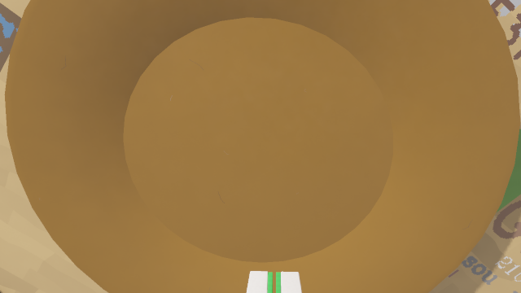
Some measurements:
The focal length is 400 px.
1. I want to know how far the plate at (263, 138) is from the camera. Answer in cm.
Approximately 17.5 cm.
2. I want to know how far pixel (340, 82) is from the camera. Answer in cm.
Approximately 16.3 cm.
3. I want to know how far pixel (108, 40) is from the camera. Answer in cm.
Approximately 15.5 cm.
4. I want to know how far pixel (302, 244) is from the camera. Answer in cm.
Approximately 19.8 cm.
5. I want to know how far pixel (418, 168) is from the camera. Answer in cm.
Approximately 17.3 cm.
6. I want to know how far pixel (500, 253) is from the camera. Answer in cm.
Approximately 19.8 cm.
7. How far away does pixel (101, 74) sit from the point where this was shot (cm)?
I'd say 16.2 cm.
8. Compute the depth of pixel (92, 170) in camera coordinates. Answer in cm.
18.1 cm from the camera.
